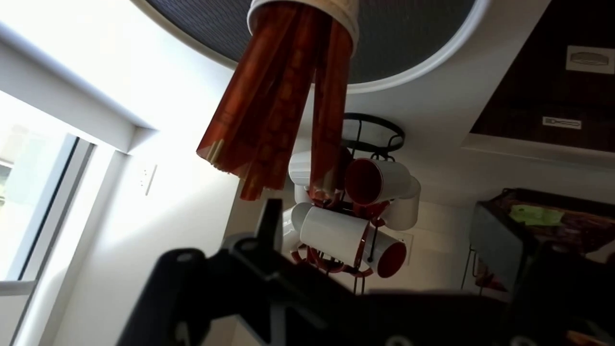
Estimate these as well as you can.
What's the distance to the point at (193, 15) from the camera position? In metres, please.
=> 0.495 metres
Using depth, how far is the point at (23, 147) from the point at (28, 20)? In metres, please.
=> 0.800 metres
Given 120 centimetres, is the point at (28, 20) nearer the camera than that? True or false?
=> True
